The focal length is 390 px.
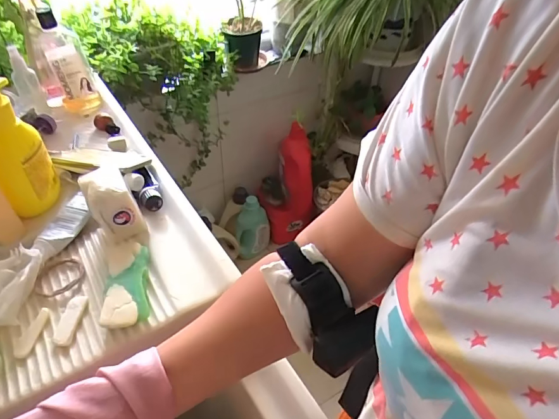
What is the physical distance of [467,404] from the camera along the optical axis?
21.1cm

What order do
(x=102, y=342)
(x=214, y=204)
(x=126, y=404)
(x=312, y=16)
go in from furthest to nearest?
(x=214, y=204) → (x=312, y=16) → (x=102, y=342) → (x=126, y=404)

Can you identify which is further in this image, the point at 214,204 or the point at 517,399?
the point at 214,204

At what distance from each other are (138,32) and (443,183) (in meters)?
1.071

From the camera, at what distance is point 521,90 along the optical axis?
0.651 feet

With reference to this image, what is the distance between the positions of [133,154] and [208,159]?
0.903 m

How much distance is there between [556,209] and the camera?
190 millimetres

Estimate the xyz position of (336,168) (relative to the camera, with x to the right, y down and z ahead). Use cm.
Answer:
(26.8, -19.6, 189.0)

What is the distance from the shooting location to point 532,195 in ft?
0.645

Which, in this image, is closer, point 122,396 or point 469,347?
point 469,347

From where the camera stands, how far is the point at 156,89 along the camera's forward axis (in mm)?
1141

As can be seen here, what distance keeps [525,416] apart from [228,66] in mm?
1337

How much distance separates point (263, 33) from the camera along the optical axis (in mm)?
1435

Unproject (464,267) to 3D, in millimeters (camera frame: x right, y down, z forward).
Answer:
(101, 32, 219)

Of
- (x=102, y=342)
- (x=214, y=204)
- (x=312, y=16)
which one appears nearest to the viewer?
(x=102, y=342)

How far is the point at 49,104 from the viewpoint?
742mm

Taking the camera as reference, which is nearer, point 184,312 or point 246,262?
point 184,312

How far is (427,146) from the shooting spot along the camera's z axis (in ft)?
0.784

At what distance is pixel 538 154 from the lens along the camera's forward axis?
194 mm

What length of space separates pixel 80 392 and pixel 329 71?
132.0 centimetres

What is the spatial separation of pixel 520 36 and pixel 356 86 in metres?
1.728

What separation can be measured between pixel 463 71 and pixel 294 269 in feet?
0.646

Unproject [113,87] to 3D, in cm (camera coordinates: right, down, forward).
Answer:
(-41.8, -30.7, 95.7)
